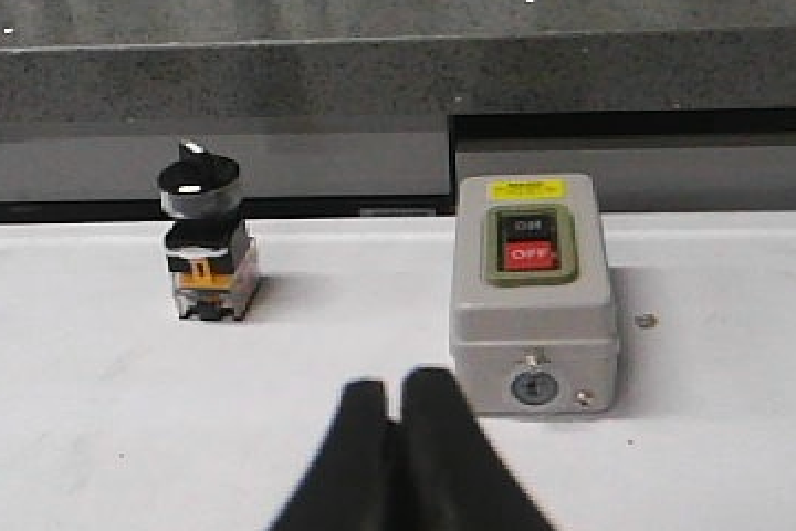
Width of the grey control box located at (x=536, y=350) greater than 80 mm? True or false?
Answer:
False
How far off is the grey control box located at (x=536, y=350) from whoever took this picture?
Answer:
38.1 cm
